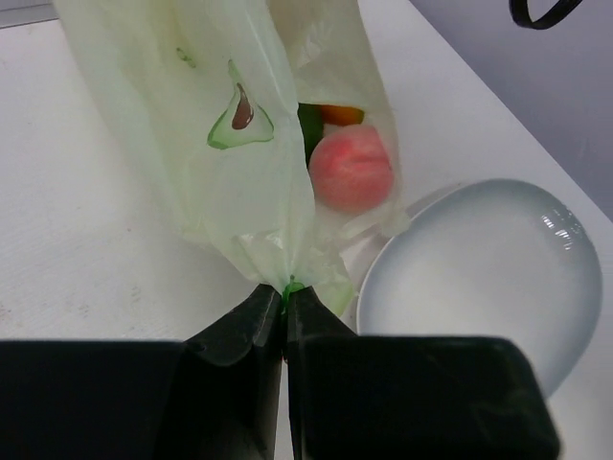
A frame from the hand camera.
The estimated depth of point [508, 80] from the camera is 50.8cm.
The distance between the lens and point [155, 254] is 30.5cm.
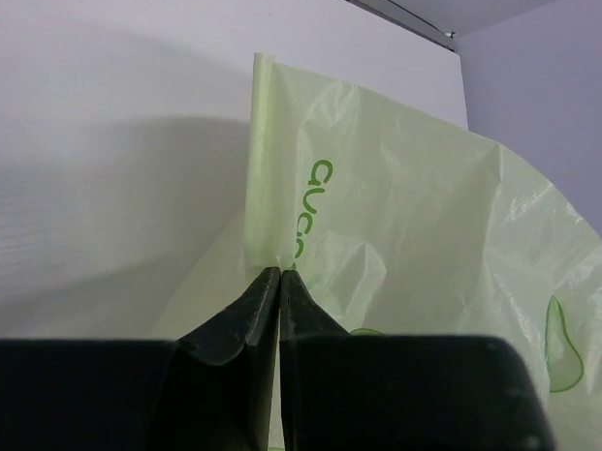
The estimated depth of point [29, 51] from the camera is 18.0cm.
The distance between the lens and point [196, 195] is 24.4cm.
